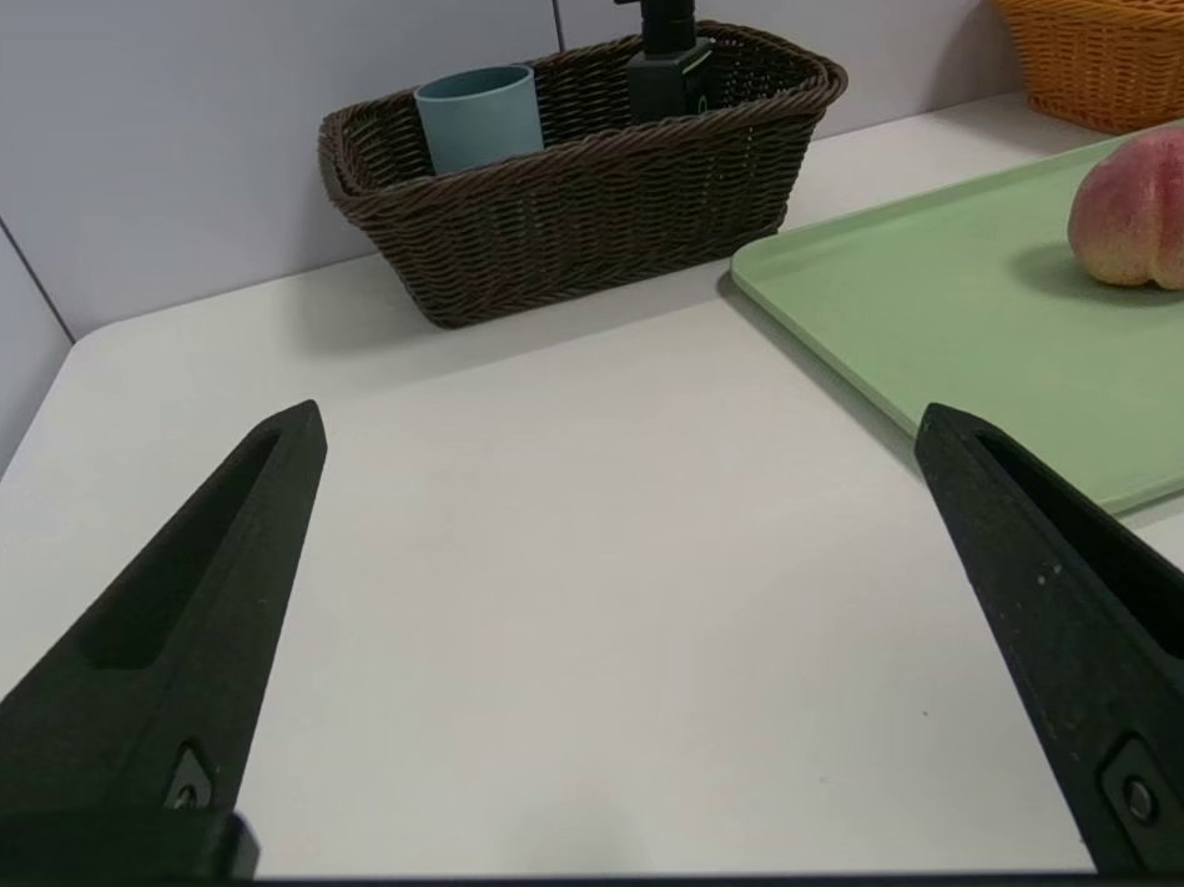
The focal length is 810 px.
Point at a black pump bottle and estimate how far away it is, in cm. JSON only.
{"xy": [668, 79], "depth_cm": 46.2}
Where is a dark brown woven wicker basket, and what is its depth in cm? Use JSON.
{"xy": [585, 205], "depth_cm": 44.8}
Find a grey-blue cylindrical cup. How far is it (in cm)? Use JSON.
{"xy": [480, 121], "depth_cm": 45.1}
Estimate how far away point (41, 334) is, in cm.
55.5
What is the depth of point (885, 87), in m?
0.639
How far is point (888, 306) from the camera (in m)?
0.424
